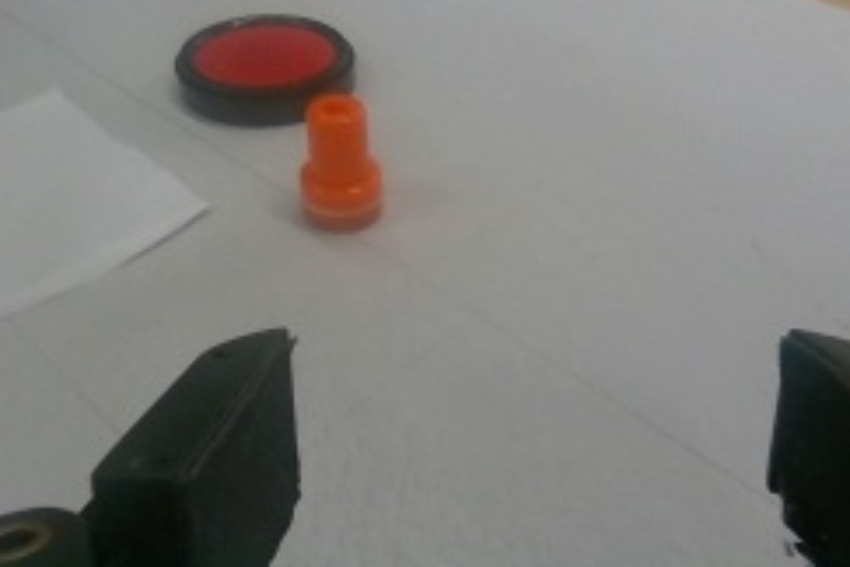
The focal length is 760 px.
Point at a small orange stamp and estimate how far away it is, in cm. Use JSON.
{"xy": [344, 166], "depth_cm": 22.9}
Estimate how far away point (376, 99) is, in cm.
30.0
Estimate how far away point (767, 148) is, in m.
0.29
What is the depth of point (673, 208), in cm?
25.7
